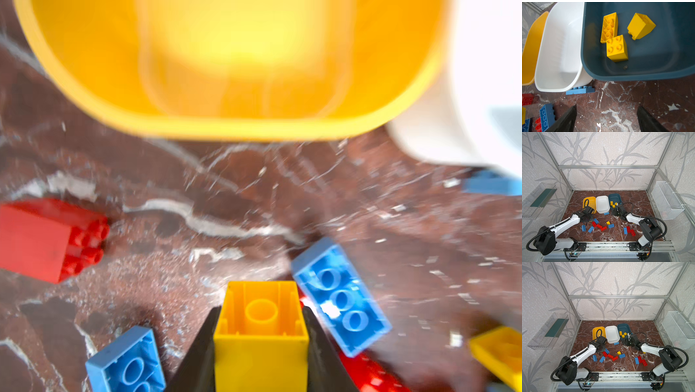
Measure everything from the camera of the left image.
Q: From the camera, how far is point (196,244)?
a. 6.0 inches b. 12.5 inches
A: a
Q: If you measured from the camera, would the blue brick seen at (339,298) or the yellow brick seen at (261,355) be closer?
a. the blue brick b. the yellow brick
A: b
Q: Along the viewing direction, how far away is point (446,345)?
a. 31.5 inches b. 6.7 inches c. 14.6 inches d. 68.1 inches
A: b
